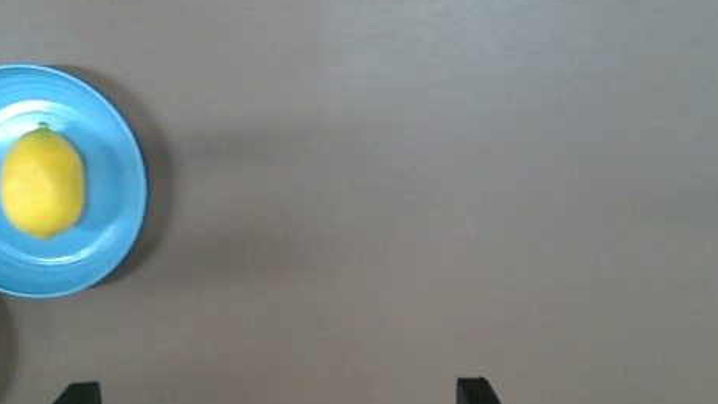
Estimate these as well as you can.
In a selfie-style mirrored version of this photo, is the lemon on the right side?
Yes.

If a hook dragged the lemon horizontally until it reached the nearer side edge of the picture, would it move left or right?
Left.

